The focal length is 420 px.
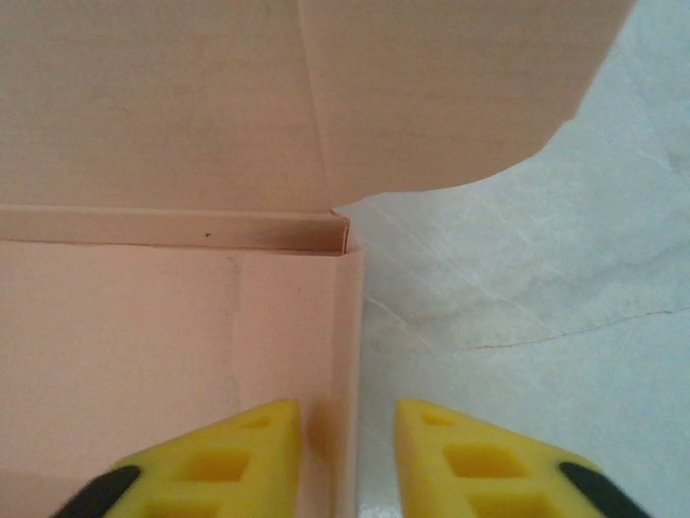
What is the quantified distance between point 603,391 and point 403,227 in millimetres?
78

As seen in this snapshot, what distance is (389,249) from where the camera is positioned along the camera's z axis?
0.132m

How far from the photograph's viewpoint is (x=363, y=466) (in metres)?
0.135

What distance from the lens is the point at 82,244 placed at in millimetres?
137

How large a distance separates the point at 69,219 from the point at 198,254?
1.59 inches

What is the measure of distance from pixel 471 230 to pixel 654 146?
5.8 centimetres

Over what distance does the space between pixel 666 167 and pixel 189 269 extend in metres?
0.147

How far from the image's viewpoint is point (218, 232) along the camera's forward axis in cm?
12.9

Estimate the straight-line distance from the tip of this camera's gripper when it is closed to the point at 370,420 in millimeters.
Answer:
45

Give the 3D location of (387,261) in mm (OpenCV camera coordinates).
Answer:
(15, 0, 132)

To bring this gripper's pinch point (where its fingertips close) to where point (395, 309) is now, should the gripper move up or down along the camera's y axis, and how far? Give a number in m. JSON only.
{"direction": "up", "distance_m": 0.020}

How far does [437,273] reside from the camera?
13.1 cm

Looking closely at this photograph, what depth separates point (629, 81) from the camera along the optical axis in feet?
0.407

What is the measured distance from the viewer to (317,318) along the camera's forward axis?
0.128 metres

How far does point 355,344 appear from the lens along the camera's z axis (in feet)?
0.422

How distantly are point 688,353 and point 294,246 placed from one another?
0.399 ft

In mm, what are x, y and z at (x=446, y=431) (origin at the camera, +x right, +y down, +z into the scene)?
(19, 30, 74)

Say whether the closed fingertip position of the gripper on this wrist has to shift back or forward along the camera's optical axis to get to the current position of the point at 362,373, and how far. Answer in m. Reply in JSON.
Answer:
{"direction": "forward", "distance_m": 0.041}

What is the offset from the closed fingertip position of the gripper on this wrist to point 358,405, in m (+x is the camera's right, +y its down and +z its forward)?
(0.004, 0.010, 0.040)

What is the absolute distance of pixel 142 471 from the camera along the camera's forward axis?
0.063m

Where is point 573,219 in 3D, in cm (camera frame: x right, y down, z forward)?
(7.0, -1.2, 12.7)
